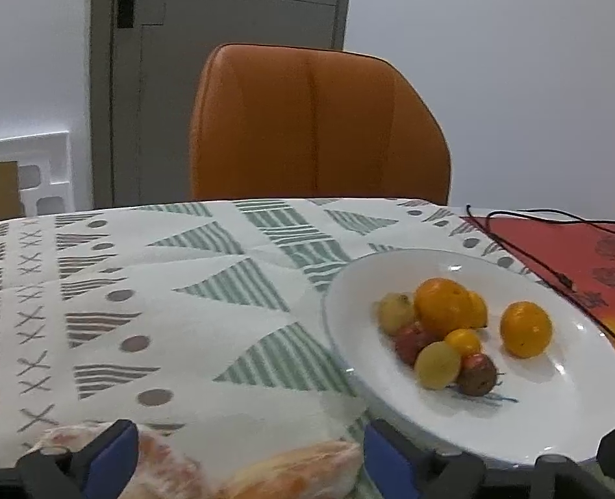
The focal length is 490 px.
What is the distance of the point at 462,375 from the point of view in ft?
0.865

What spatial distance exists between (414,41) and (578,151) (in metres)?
0.652

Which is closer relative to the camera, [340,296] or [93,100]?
[340,296]

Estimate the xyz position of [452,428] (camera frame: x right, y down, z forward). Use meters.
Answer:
(0.081, 0.095, 0.243)

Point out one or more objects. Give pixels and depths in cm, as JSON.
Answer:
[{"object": "patterned tablecloth", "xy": [12, 335], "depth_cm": 25.5}, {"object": "orange chair", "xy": [316, 127], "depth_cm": 79.0}, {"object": "white plate", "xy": [577, 419], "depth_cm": 24.6}]

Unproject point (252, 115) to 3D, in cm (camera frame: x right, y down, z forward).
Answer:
(-7.7, -19.8, 69.0)

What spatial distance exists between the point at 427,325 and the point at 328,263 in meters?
0.112

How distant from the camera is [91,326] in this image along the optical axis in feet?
0.902

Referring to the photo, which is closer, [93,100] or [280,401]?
[280,401]

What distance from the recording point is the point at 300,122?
2.506 feet

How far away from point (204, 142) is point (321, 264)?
12.55 inches

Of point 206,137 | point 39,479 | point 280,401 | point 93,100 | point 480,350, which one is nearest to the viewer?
point 39,479

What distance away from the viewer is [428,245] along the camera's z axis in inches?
18.09

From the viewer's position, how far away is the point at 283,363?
0.892 feet

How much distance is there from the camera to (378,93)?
2.657ft

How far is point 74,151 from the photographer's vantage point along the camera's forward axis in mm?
1462

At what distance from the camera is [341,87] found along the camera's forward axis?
79.2cm

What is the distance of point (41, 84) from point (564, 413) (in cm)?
160.0
